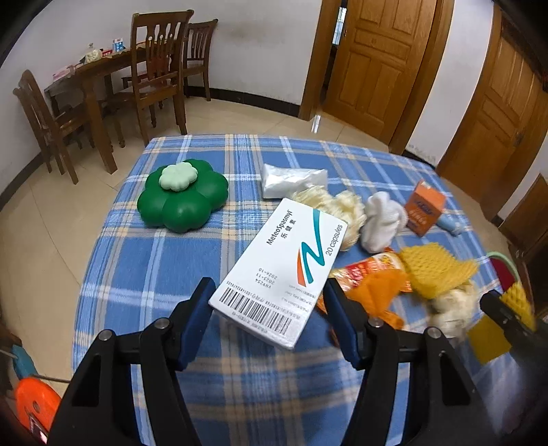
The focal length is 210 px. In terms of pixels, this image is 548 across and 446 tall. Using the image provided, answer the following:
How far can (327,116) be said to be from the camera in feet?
6.171

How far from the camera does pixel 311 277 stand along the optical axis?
11.1cm

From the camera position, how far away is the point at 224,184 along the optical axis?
20.7 centimetres

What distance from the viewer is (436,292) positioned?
0.141 meters

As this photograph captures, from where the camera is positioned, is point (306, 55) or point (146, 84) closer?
point (146, 84)

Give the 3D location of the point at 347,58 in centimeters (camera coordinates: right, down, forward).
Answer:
(71.1, -157.9, 141.8)

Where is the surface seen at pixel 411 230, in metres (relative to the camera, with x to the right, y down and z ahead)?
(0.180, 0.004, 0.229)

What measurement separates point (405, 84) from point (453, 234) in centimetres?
179.7

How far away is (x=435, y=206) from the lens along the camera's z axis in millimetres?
190

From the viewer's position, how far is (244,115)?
165.8 cm

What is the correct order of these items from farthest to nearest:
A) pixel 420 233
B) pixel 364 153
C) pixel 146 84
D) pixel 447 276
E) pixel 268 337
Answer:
pixel 146 84 > pixel 364 153 > pixel 420 233 > pixel 447 276 > pixel 268 337

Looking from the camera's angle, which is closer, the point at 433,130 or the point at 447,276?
the point at 447,276

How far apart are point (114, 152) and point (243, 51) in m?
1.408

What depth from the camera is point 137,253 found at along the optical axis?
0.549ft

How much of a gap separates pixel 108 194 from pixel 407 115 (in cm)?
223.0

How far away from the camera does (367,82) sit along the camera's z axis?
57.60 inches

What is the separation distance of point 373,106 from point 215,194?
2028mm

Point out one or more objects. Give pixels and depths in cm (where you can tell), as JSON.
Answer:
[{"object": "white medicine box", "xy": [284, 271], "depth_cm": 11.2}, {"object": "clear plastic bag", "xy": [291, 178]}, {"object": "blue plaid table", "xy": [144, 261], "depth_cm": 16.3}, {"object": "green clover-shaped case", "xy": [181, 199], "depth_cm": 18.0}]
